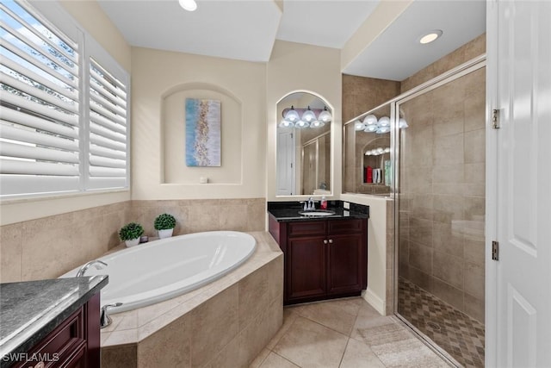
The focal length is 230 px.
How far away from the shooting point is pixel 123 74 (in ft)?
7.34

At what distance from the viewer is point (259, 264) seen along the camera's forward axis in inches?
65.2

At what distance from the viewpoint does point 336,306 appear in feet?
7.00

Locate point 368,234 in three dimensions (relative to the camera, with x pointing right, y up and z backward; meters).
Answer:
(0.93, -0.51, -2.28)

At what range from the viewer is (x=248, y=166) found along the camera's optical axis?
2674 millimetres

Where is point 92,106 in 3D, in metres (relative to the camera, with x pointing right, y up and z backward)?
(-1.45, 0.61, -1.79)

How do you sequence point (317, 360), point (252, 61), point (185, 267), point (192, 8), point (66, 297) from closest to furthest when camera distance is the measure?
point (66, 297)
point (317, 360)
point (192, 8)
point (185, 267)
point (252, 61)

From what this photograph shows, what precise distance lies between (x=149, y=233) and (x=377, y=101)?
3.18 m

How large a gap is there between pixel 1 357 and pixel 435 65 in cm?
350

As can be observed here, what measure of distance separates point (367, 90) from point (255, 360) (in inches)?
121

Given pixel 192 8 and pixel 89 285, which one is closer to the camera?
pixel 89 285

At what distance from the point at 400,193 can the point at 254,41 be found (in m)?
2.04

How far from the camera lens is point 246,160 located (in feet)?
8.75

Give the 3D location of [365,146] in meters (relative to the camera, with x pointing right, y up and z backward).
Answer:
(1.04, 0.43, -2.61)

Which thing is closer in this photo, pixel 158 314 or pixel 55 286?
pixel 55 286

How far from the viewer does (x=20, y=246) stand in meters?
1.20

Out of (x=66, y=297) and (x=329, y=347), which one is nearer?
(x=66, y=297)

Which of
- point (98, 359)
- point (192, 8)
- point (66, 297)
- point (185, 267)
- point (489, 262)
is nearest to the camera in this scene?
point (66, 297)

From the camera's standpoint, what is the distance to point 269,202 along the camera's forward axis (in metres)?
2.64

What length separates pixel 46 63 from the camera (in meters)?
1.34

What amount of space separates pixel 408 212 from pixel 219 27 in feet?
7.97

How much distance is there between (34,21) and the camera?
1281 mm

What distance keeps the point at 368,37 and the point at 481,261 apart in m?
2.27
